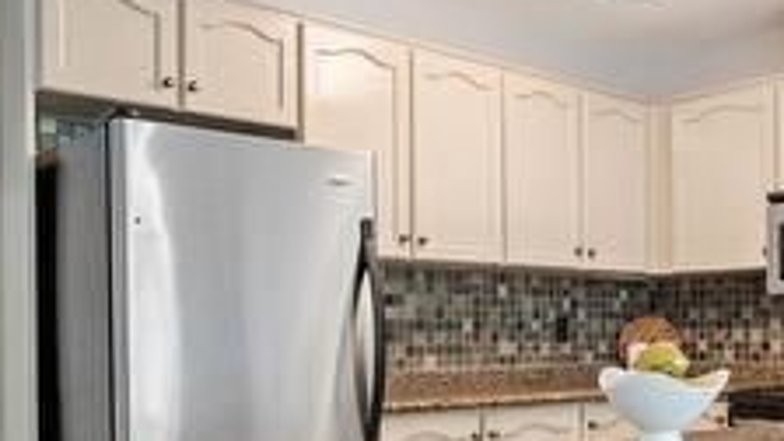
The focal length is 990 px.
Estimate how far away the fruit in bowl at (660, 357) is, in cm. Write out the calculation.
Endpoints: (633, 353), (689, 364)
Actual size ≈ 8.6 cm
Apparent size = √((689 − 633)² + (364 − 353)²) = 57 px
Distance from the camera = focal length × actual size ÷ apparent size = 990 × 8.6 ÷ 57 = 149.4 cm
